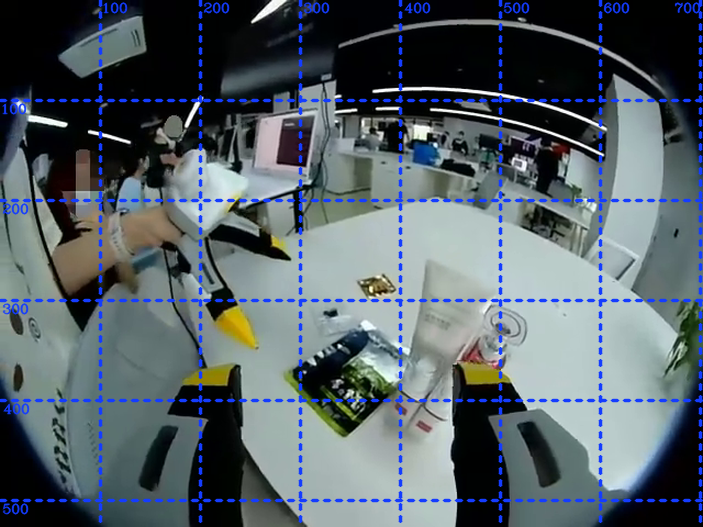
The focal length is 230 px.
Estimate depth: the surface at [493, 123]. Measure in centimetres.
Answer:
358
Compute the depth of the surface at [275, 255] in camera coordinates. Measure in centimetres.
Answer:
33
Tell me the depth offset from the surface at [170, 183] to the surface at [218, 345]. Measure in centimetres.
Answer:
15
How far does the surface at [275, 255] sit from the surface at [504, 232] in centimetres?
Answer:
87
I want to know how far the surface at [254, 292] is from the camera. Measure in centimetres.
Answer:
43
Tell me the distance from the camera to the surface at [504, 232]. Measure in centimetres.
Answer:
78
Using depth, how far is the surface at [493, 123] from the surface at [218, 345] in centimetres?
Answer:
566
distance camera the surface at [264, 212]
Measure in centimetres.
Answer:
196
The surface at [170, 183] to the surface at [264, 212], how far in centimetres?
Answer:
192
